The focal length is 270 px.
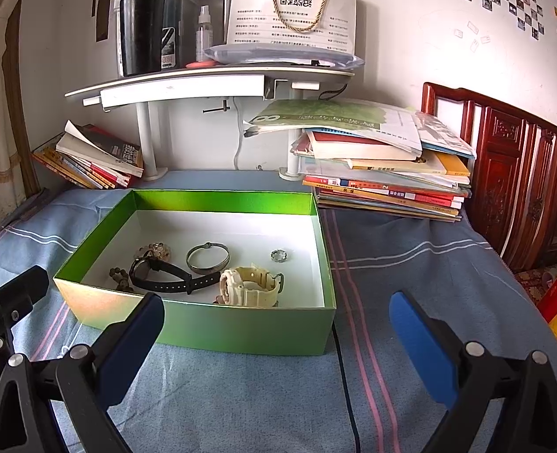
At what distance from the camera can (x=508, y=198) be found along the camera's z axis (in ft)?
2.14

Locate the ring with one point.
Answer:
[279,255]

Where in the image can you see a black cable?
(348, 391)

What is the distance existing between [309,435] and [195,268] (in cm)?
23.6

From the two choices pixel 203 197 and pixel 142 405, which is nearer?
pixel 142 405

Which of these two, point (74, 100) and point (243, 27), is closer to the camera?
point (74, 100)

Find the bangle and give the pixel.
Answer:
(208, 258)

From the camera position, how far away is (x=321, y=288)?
0.27 meters

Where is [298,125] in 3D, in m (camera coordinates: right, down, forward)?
(0.028, -0.138, 0.354)

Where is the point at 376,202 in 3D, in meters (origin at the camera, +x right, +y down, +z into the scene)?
(0.170, -0.040, 0.448)

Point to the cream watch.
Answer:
(248, 287)

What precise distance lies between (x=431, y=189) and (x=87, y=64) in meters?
0.86

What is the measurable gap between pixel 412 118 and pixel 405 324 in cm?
43.5

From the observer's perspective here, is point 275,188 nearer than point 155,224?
No

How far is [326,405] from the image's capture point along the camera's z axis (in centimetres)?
19.5

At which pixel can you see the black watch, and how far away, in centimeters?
[163, 276], 32.1 centimeters

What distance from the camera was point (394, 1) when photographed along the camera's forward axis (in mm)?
431

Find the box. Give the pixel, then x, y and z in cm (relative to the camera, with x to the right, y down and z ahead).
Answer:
(237, 333), at (-3.5, 9.2, 21.9)

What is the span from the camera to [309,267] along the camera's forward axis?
13.76 inches

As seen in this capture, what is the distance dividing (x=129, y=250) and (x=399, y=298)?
0.37 m

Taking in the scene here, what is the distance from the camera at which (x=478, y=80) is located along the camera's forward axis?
1.690ft

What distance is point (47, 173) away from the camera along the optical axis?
50.1 centimetres

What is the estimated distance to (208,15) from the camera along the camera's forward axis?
36.9 cm
